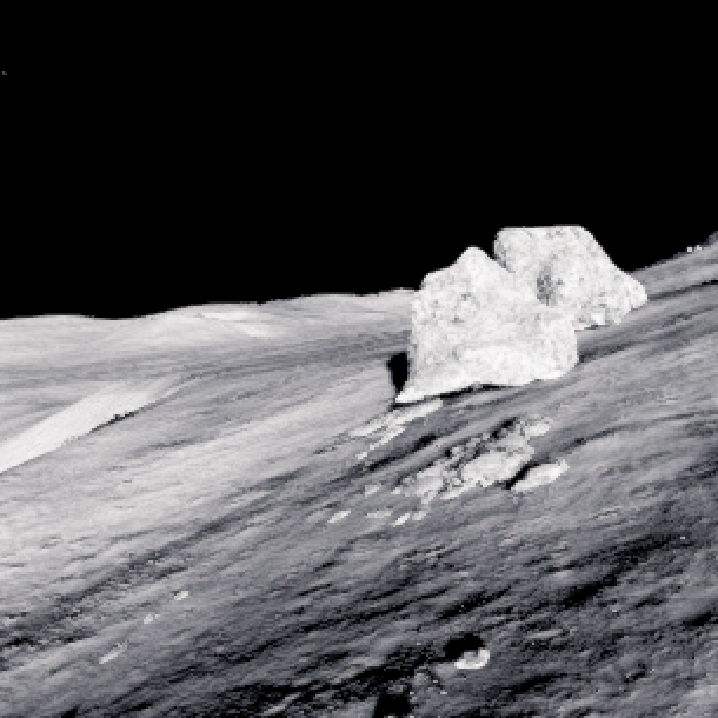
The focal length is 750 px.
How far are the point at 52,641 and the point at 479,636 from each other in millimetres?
15049

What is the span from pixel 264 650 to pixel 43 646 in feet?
34.3

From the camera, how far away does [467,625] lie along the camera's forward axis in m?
12.5

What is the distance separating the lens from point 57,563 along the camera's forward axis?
30.5 m

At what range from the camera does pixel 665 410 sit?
66.6 ft

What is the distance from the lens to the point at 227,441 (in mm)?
41133

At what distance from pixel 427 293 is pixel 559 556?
20.2 metres

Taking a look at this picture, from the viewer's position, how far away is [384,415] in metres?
32.9

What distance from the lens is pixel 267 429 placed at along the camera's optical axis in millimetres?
40775

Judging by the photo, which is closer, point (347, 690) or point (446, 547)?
point (347, 690)

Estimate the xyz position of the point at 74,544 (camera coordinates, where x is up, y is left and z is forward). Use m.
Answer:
(-8.20, 12.59, 32.25)

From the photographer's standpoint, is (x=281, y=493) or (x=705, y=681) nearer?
(x=705, y=681)

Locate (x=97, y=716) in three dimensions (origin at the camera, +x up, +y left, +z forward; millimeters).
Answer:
(-7112, 5231, 14695)

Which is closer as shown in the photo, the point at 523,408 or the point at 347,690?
the point at 347,690

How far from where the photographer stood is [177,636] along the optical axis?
1774 centimetres

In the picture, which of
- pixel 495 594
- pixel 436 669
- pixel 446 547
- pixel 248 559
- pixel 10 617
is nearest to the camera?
pixel 436 669

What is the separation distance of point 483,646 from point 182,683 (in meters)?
6.44

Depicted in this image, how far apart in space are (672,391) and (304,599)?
1198 centimetres

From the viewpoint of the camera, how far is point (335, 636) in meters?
14.0

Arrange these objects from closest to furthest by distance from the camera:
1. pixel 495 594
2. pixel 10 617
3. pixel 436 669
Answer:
pixel 436 669 < pixel 495 594 < pixel 10 617

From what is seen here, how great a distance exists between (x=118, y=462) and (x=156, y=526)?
46.9 feet

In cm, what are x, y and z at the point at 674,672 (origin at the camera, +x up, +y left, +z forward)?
(-369, -366, 929)

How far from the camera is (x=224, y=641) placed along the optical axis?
633 inches
